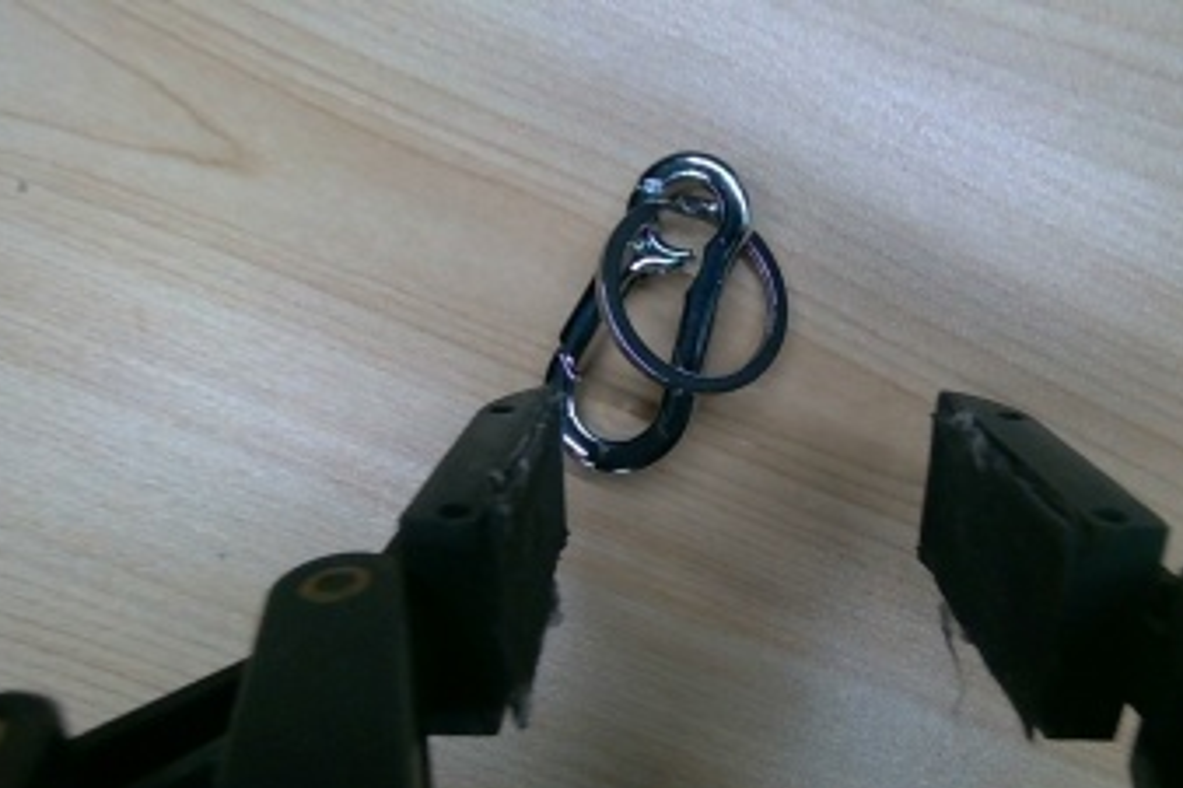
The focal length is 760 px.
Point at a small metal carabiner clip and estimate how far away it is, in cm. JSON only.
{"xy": [687, 187], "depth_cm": 11.5}
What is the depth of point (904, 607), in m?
0.12
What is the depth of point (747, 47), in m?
0.12
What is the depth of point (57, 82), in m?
0.11
